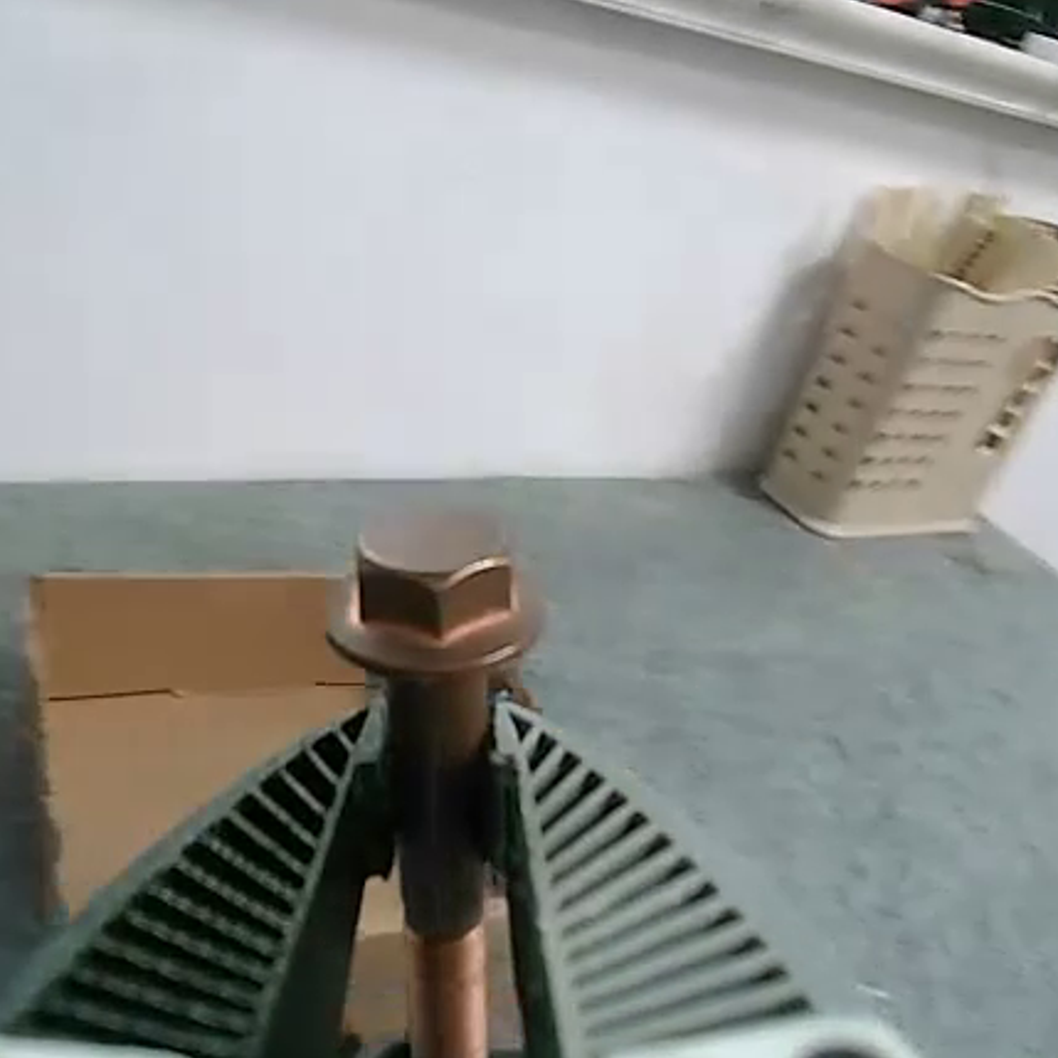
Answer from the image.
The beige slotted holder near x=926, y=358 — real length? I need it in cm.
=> about 21.9 cm
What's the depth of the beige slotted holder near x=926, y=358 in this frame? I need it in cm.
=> about 63.5 cm
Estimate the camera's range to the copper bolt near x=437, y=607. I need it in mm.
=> about 108 mm
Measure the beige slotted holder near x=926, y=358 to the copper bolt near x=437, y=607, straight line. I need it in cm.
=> about 60.7 cm
